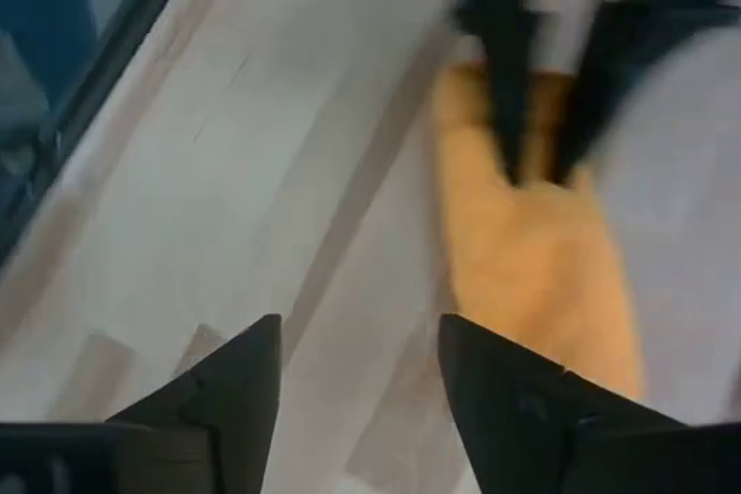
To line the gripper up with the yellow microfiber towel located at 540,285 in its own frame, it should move 9 cm right and 3 cm down.
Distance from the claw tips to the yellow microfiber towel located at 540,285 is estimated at 13 cm.
